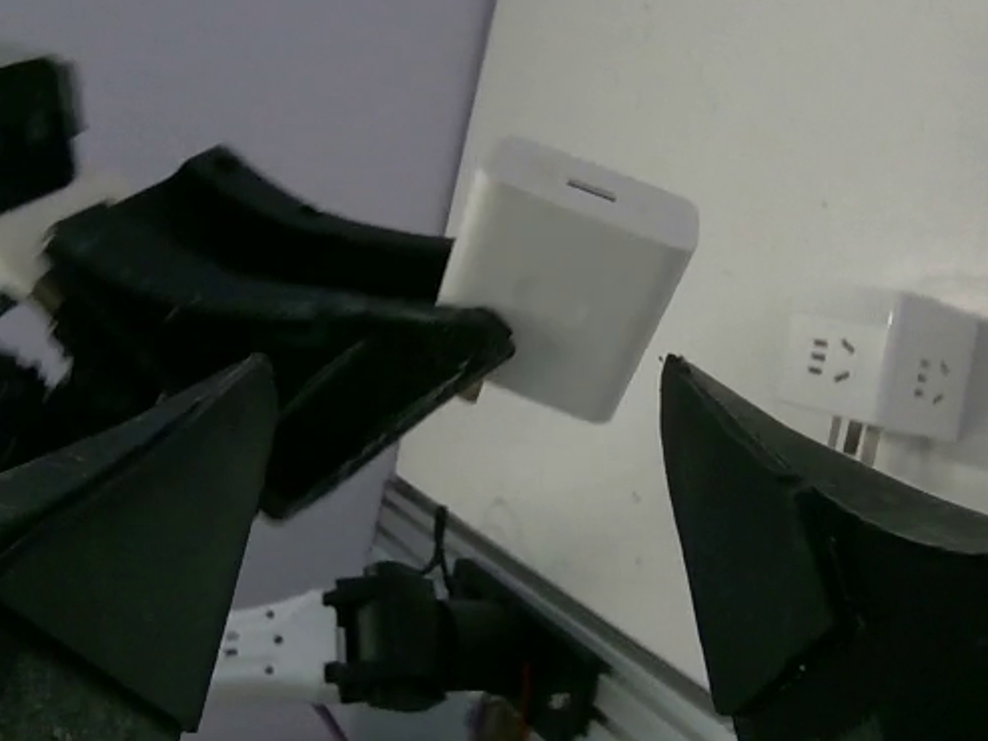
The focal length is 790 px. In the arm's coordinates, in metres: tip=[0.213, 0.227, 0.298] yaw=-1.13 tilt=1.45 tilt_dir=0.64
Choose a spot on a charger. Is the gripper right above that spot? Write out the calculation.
Charger: at (570, 279)
Where the gripper would land: right of the picture
Offset right in the picture ~ -0.009 m
Offset up in the picture ~ 0.033 m
Picture right, in the arm's axes = (cos(yaw), sin(yaw)) = (cos(-1.13), sin(-1.13)) = (0.427, -0.904)
Picture up, in the arm's axes = (-sin(yaw), cos(yaw)) = (0.904, 0.427)
Move = offset right * picture right + offset up * picture up = -0.009 * (0.427, -0.904) + 0.033 * (0.904, 0.427) = (0.026, 0.022) m
Target = tip + move = (0.213, 0.227) + (0.026, 0.022) = (0.239, 0.249) m
Length of the move = sqrt(0.026**2 + 0.022**2) = 0.034 m
Lined up (within 0.02 m)? 0.034 >= 0.02, so no
